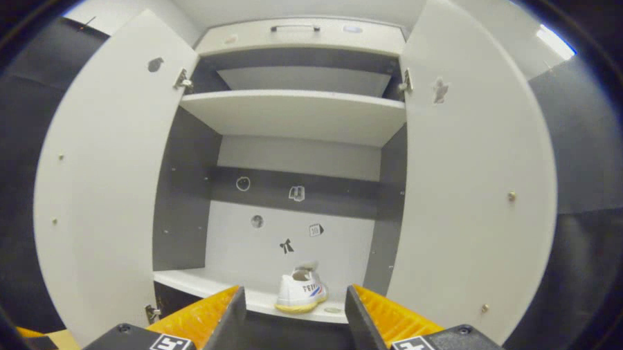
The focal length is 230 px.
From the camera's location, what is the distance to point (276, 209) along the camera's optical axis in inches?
23.85

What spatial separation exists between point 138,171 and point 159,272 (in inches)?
10.02

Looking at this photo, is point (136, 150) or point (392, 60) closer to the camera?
point (136, 150)

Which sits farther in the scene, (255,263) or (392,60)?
(255,263)

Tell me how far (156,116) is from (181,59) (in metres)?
0.174

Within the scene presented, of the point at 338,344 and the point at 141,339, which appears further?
the point at 338,344

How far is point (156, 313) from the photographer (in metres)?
0.294

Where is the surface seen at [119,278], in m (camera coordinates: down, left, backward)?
(0.190, 0.335, -0.231)

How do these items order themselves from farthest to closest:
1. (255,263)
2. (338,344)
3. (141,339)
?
(255,263), (338,344), (141,339)

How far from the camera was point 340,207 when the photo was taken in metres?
0.595

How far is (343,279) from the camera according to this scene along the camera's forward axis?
1.794 feet

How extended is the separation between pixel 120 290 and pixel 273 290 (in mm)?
356

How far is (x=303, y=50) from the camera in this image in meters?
0.452

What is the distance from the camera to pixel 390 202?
47.5 cm

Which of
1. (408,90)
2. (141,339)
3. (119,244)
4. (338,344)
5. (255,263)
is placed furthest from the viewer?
(255,263)

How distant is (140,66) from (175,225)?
0.413m

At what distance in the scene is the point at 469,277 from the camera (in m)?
0.141

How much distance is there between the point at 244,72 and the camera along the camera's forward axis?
1.829 feet

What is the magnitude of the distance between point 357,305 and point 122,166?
40.0 centimetres

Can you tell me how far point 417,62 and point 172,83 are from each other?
48.4cm

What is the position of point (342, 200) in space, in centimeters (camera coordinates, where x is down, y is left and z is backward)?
(7.7, -8.7, -59.9)

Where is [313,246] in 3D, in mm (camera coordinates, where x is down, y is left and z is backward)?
(221, -7, -575)

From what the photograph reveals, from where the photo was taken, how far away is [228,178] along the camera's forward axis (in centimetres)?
63.7
